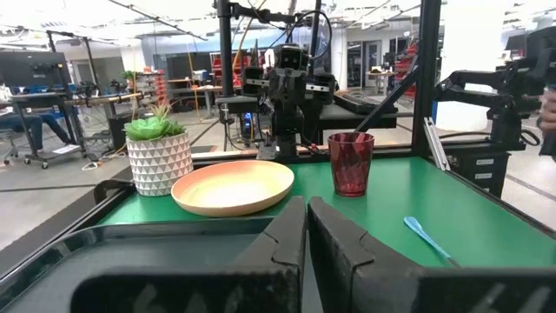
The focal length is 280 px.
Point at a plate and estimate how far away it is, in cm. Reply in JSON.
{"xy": [233, 184], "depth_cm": 64.2}
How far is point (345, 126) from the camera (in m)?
1.154
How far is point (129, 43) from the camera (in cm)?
508.8
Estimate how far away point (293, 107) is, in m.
0.700
